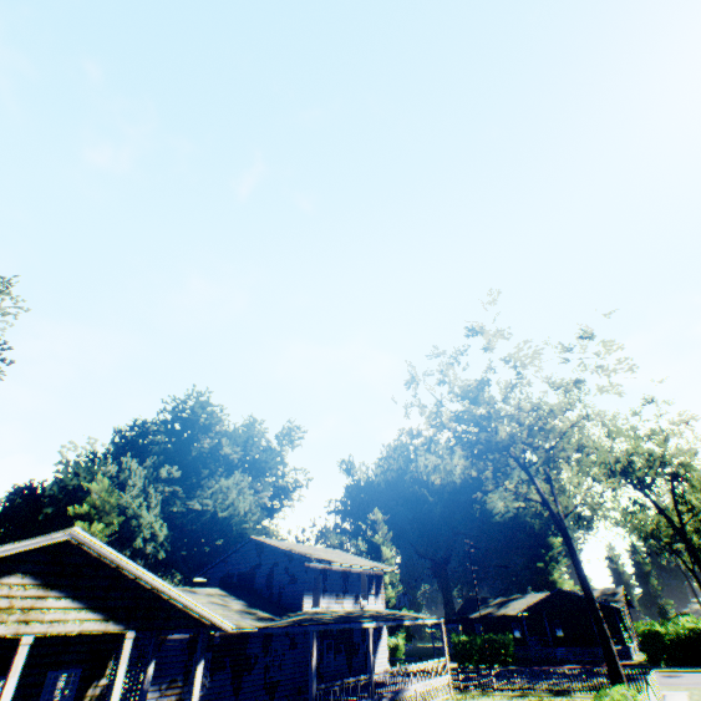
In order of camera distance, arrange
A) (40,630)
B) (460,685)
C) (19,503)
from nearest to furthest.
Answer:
(40,630) → (460,685) → (19,503)

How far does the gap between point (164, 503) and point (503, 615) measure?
45139mm

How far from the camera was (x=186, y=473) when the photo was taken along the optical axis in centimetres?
4670

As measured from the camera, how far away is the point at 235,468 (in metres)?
49.8

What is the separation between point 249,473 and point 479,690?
32.0m

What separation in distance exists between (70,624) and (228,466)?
4255 cm

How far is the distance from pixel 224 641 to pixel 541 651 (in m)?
41.4

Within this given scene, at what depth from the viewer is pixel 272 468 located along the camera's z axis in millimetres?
49538

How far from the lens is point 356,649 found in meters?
28.8

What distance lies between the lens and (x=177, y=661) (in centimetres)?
1905

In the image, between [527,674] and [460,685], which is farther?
[460,685]

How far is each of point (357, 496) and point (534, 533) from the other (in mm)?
32428

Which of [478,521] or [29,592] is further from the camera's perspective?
[478,521]

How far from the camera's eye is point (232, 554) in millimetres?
31915

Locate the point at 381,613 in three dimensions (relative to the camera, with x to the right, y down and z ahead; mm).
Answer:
(2316, 19133, 28725)

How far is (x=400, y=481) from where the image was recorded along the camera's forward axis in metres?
78.2

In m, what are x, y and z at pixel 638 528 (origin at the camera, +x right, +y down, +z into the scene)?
(45.19, 28.51, 60.87)

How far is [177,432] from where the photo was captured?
4768 cm

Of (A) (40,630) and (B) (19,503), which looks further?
(B) (19,503)

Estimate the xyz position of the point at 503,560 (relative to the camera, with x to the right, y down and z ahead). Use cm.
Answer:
(2796, 3887, 7156)

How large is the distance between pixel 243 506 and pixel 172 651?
21.6 m

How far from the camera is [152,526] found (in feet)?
124

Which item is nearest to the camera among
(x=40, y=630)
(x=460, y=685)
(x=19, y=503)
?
(x=40, y=630)
